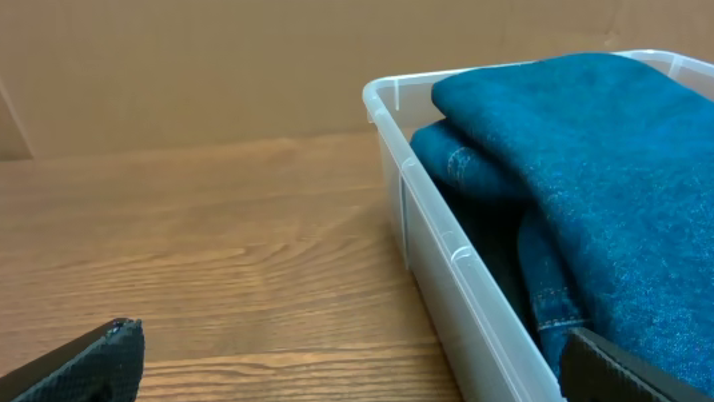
**How far do you reckon pixel 184,0 is from the container wall at 457,270, in cm?**
approx. 50.4 centimetres

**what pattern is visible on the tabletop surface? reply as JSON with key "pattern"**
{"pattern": "wood grain"}

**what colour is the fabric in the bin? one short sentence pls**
The fabric is teal blue.

**Which is further off, pixel 450,42 or the container wall at 457,270?**
pixel 450,42

**Where along the depth axis is pixel 316,349, counting from the camera, in cm?**
approx. 29.9 centimetres

**Would you say pixel 52,82 lies more than 23 centimetres from where the camera is?**
yes

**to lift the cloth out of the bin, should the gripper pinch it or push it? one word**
Pinch

